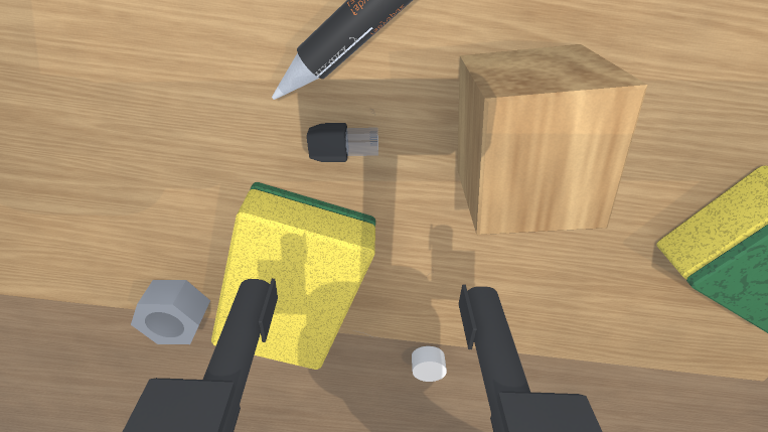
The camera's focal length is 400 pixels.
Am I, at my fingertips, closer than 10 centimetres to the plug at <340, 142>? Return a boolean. true
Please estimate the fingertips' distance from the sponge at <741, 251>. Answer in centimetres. 18.1 centimetres
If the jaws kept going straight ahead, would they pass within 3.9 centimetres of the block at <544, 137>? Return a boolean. false
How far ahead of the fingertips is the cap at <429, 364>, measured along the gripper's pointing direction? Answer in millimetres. 78 millimetres
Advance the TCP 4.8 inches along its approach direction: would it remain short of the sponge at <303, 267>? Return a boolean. false
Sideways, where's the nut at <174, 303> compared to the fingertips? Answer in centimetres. left 11.8 centimetres
